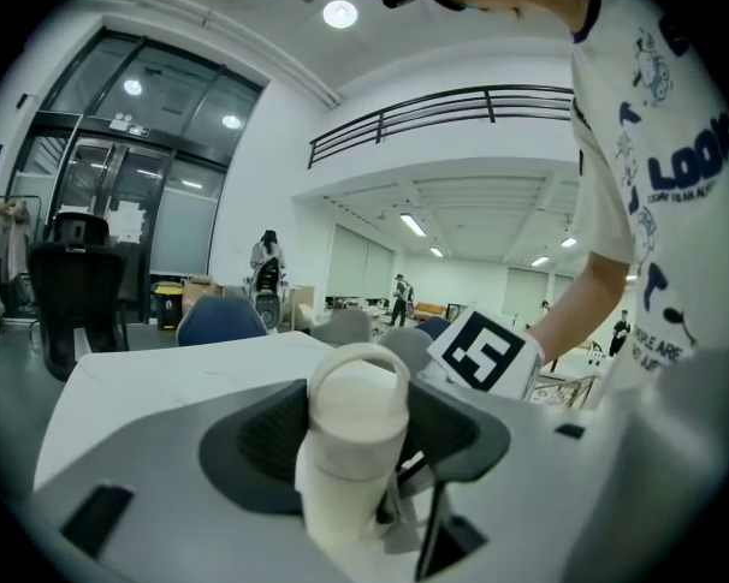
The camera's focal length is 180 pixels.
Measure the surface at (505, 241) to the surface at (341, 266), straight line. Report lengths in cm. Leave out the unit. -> 432.3
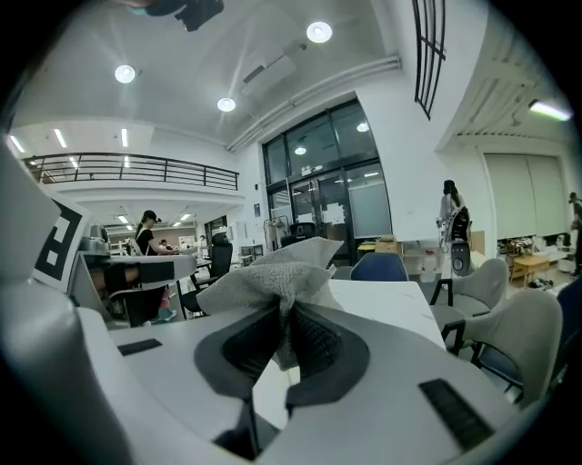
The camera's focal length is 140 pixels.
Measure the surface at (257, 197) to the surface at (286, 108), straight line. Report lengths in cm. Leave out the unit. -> 295.2
